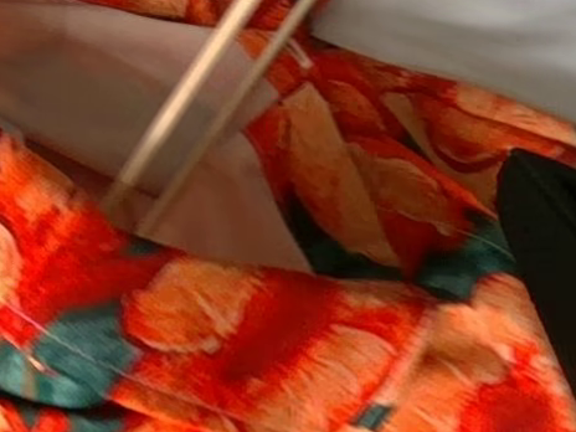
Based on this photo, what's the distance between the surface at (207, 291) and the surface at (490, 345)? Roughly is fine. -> roughly 117 mm
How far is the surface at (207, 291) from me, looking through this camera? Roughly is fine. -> roughly 177 mm
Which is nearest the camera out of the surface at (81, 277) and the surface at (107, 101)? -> the surface at (81, 277)
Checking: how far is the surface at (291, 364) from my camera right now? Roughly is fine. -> roughly 202 mm
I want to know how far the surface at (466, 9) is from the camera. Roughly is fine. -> roughly 354 mm
